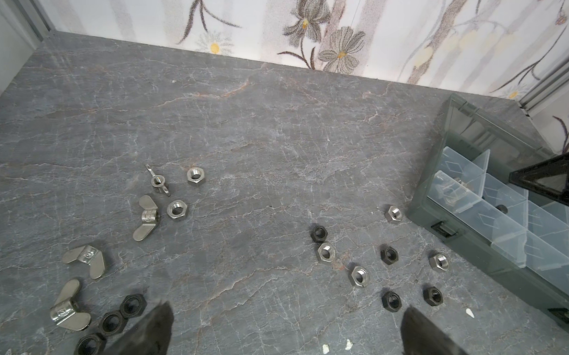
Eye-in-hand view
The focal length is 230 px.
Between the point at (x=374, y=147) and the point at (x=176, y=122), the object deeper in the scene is the point at (x=374, y=147).
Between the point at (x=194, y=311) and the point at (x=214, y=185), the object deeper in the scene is the point at (x=214, y=185).
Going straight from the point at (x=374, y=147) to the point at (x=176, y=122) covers 14.1in.
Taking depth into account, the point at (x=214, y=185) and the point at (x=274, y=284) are 6.2in apart.
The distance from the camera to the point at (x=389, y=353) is 10.7in.
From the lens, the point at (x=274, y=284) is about 11.3in away.
